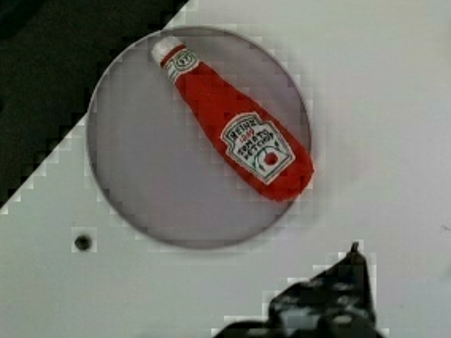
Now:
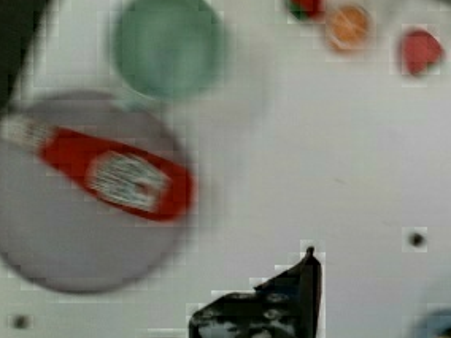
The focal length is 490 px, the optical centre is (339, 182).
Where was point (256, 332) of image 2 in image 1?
on the gripper
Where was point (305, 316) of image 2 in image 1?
on the gripper
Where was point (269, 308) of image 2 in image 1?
on the gripper
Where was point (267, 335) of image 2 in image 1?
on the gripper
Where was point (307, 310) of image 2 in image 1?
on the gripper
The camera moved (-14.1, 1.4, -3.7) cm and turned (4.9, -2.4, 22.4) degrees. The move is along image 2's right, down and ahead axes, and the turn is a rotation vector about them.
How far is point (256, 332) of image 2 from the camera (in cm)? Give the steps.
Same point in image 1: it moves with the camera, so can't triangulate
Estimated depth ≈ 10.4 cm
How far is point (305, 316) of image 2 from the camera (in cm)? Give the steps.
Same point in image 1: it moves with the camera, so can't triangulate
Estimated depth ≈ 11.7 cm
